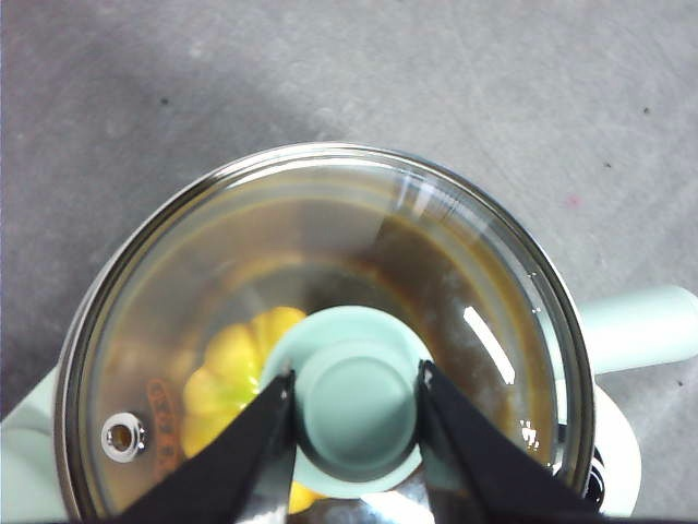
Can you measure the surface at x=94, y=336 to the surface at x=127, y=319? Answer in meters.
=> about 0.010 m
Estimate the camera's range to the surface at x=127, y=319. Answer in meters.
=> about 0.148 m
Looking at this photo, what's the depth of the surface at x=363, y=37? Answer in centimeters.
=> about 33.6 cm
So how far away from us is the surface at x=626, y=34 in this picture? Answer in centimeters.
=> about 35.7 cm
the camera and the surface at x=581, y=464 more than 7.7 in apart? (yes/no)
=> no
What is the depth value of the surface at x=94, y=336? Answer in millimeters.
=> about 143 mm
